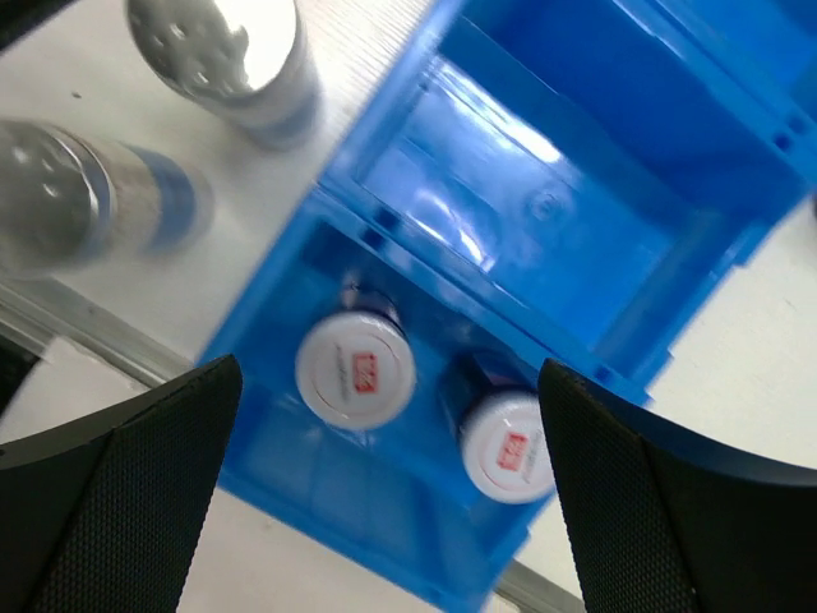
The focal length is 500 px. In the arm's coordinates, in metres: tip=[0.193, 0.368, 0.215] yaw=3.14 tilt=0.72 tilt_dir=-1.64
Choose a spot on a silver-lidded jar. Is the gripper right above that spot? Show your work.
Silver-lidded jar: at (236, 56)
Where the gripper would land: (383, 304)
Gap right in the image ≈ -0.053 m
Gap up in the image ≈ 0.101 m
Image right, in the arm's axes = (cos(yaw), sin(yaw)) = (cos(3.14), sin(3.14)) = (-1.000, 0.002)
Image up, in the arm's axes = (-sin(yaw), cos(yaw)) = (-0.002, -1.000)
Move = gap right · image right + gap up · image up = -0.053 · (-1.000, 0.002) + 0.101 · (-0.002, -1.000) = (0.053, -0.101) m
Target = tip + move = (0.193, 0.368) + (0.053, -0.101) = (0.246, 0.267) m
Length of the move = √(0.053² + (-0.101)²) = 0.114 m
Lined up (within 0.02 m)? 0.114 ≥ 0.02, so no
